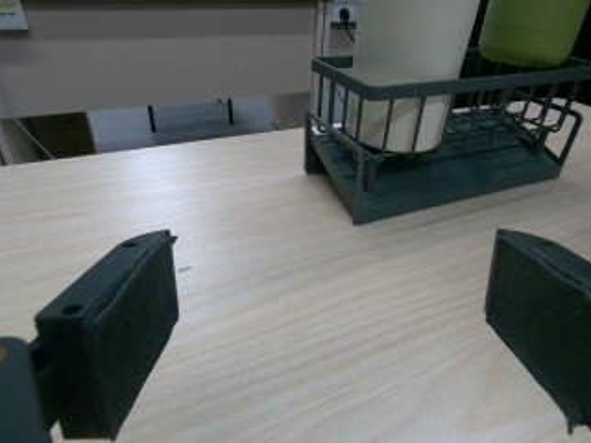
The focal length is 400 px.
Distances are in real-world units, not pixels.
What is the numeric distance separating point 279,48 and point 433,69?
4.610ft

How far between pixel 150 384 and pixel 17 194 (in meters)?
0.244

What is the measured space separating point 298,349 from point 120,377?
0.150 m

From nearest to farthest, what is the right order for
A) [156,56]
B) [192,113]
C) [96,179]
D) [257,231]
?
[257,231]
[96,179]
[156,56]
[192,113]

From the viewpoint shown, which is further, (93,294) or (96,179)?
(96,179)

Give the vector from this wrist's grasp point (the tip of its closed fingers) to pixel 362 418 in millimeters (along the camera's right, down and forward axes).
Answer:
(19, 82, 68)

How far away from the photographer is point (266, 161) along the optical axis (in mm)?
405

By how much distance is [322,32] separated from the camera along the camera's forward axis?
61.04 inches

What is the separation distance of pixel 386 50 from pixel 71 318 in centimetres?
26.6

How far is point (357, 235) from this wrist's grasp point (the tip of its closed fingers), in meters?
0.190

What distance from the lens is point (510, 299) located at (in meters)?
0.093

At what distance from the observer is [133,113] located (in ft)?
7.553

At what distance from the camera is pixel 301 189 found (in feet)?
1.179

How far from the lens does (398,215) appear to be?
0.324m

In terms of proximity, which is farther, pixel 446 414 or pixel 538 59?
pixel 538 59

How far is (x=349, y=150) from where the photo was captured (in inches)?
13.14

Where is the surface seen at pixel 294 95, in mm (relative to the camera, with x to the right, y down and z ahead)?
(-3, -584, 1850)

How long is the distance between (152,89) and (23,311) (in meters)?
1.399

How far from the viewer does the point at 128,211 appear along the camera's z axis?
32.2 centimetres

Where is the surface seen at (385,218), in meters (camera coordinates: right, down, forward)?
(0.071, -0.002, 0.318)

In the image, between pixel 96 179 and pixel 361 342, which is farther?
pixel 96 179

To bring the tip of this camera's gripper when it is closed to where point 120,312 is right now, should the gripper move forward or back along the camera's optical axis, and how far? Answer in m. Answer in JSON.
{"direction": "back", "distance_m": 0.043}

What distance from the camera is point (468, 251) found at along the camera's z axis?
286 millimetres

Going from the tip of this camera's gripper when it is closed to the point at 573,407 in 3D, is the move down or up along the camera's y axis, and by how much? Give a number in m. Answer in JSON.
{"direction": "down", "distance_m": 0.027}

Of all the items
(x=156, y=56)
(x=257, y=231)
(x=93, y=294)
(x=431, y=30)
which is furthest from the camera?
(x=156, y=56)

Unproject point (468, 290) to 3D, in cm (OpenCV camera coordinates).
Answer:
(11.0, 4.4, 25.2)

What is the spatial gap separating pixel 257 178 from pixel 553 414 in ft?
0.918
